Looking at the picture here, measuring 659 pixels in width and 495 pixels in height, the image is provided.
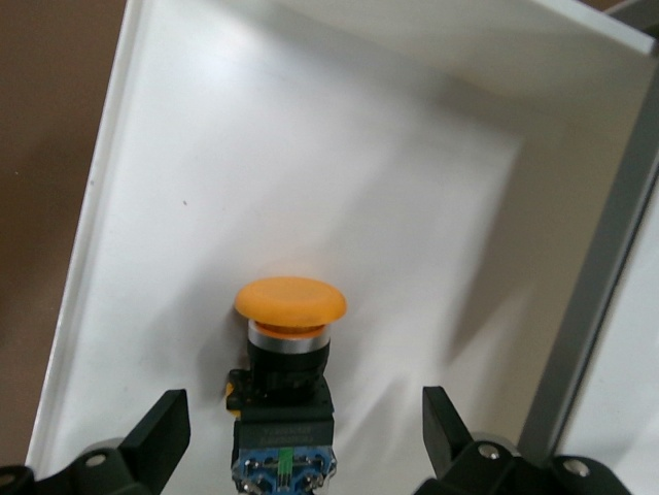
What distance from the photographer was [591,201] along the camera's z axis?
163mm

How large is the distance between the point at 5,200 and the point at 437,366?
0.35 meters

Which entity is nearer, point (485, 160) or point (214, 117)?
point (214, 117)

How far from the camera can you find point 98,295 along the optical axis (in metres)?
0.14

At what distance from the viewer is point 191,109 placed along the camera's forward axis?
13.6cm

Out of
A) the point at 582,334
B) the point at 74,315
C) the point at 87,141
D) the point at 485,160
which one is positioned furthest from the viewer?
the point at 87,141

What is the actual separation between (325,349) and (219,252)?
0.175ft

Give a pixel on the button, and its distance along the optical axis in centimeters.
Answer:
(289, 387), 12.1 centimeters

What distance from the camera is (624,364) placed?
110 mm

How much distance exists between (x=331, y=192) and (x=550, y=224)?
0.311 feet

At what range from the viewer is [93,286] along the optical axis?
0.14m

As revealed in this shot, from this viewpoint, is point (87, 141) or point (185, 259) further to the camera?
point (87, 141)

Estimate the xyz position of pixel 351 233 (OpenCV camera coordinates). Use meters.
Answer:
(0.008, -0.006, 0.155)

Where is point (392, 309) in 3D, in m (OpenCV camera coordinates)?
(0.025, 0.025, 0.165)

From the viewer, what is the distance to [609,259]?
0.11 metres

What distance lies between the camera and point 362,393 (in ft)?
0.56

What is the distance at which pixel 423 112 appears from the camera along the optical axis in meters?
0.15

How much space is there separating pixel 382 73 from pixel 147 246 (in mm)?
105
